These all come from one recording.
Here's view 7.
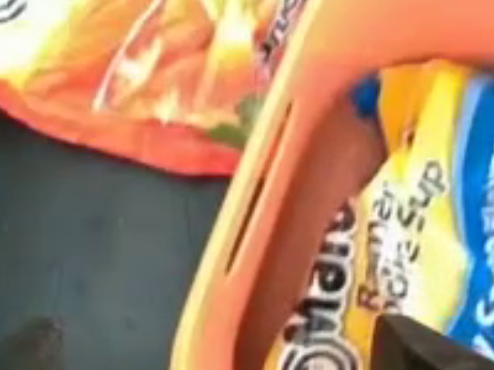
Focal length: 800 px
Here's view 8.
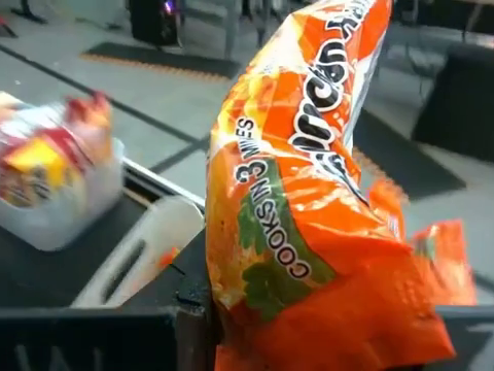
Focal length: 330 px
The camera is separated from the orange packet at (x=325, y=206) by 58 mm.
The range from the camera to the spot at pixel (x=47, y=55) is 2821 mm.
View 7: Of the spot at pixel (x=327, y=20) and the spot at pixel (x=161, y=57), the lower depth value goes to the spot at pixel (x=327, y=20).
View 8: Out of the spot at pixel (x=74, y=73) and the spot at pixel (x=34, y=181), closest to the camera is the spot at pixel (x=34, y=181).
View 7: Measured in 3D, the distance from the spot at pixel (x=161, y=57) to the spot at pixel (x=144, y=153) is 31 mm.
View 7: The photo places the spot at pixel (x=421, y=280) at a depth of 199 mm.
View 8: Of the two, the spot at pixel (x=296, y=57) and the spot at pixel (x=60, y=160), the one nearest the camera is the spot at pixel (x=296, y=57).
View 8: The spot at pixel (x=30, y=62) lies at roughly 2694 mm from the camera.
